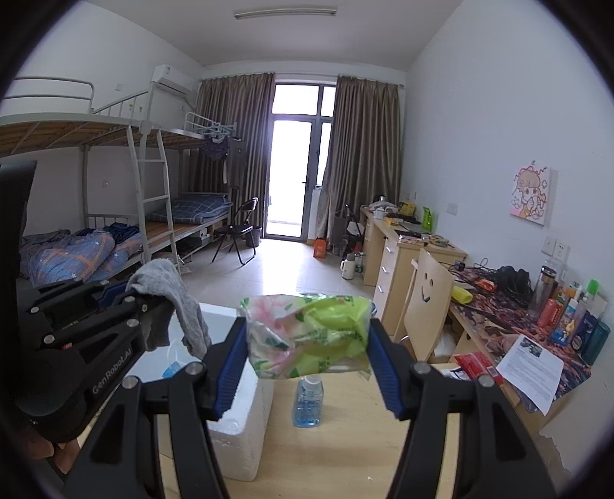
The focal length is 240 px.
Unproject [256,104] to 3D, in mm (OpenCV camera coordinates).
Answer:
(-775, -2418, 2980)

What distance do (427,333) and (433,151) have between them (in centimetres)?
205.4

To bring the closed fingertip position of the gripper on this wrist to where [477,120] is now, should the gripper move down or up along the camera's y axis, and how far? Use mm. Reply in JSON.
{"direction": "up", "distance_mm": 1095}

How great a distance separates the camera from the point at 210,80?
2.854 m

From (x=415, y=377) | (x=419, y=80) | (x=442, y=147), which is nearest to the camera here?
(x=415, y=377)

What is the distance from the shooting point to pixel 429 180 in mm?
2154

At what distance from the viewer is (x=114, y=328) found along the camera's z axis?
0.281ft

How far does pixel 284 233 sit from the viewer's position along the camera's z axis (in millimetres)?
3770

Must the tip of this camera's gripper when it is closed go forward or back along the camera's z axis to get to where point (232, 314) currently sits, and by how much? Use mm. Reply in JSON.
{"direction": "forward", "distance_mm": 161}

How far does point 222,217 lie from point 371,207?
2.064m

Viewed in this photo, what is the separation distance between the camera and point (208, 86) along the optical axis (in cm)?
288.6

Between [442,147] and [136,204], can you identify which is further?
[136,204]

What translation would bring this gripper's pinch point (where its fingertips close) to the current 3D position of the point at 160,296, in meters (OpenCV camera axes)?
(-0.100, -0.013, 0.007)

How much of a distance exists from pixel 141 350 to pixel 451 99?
254.7cm

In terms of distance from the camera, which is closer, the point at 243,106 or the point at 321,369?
the point at 321,369

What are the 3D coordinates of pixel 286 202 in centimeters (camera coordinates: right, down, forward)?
(-32.9, -94.3, 363.5)

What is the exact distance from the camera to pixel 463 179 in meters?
1.488

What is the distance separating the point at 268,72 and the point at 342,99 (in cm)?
128.6

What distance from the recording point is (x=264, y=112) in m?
3.049

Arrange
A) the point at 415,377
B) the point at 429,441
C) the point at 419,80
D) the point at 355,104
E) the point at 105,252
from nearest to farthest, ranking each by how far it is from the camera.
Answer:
1. the point at 429,441
2. the point at 415,377
3. the point at 105,252
4. the point at 419,80
5. the point at 355,104

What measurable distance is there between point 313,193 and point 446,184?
2127 millimetres

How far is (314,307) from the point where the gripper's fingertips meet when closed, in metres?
0.024

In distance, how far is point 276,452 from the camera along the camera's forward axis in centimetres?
24.5

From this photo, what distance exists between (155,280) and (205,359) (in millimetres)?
85

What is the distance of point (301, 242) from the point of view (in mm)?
3734

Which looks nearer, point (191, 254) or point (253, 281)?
point (253, 281)

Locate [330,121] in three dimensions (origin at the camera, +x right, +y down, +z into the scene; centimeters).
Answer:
(35.1, -214.3, 314.4)
